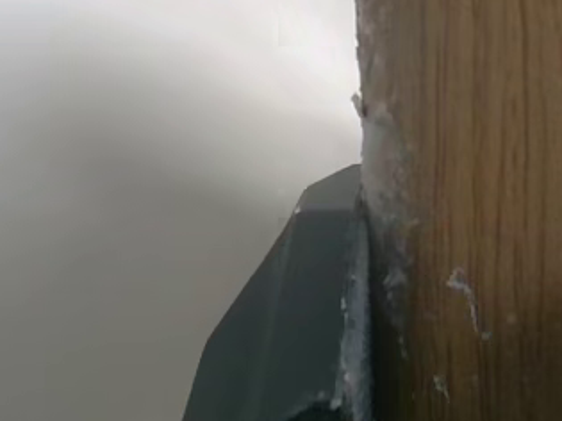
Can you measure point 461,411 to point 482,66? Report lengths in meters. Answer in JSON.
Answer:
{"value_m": 0.033}
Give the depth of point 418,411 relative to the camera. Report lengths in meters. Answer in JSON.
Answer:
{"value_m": 0.071}
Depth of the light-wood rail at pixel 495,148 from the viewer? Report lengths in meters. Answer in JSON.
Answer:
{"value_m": 0.064}
